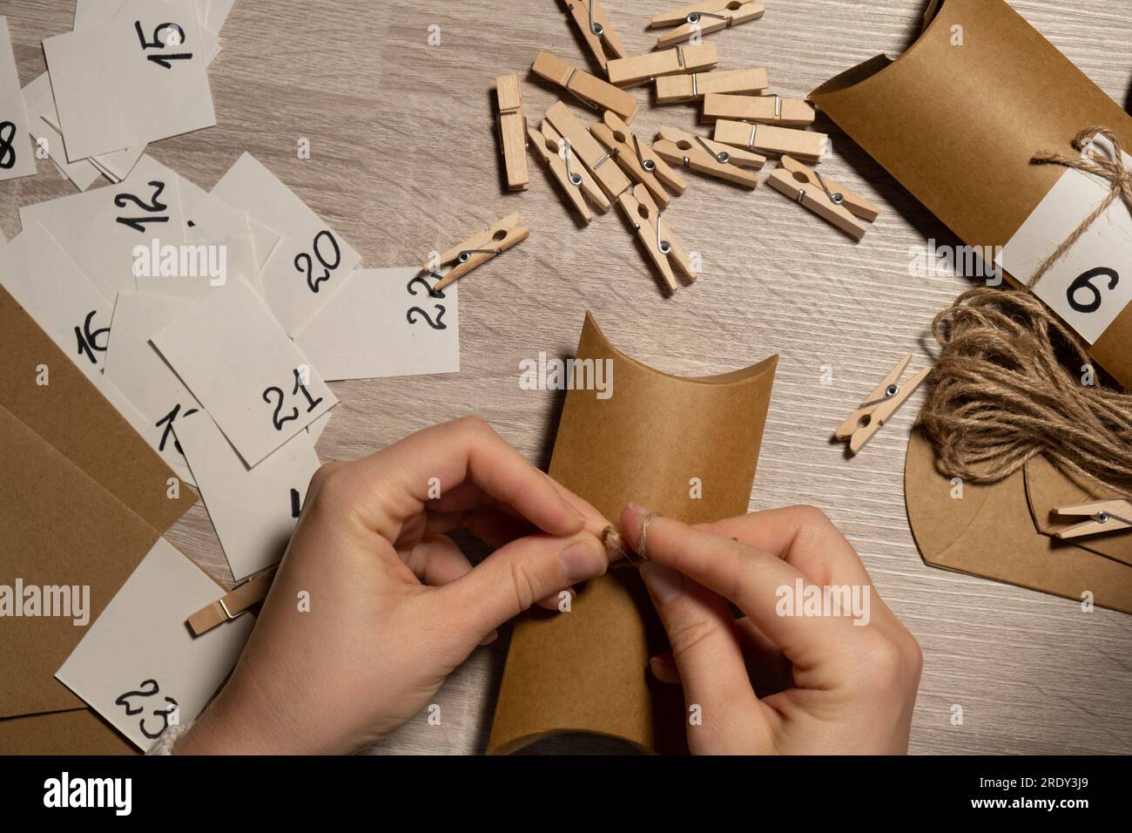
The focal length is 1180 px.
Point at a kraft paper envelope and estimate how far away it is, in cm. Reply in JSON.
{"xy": [617, 602], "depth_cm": 39.8}
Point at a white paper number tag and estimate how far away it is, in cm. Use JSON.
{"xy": [155, 649], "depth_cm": 44.8}
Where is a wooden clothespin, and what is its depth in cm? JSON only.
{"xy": [512, 132], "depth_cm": 46.5}
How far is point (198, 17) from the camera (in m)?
0.476
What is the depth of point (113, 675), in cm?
44.7
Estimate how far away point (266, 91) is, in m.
0.475
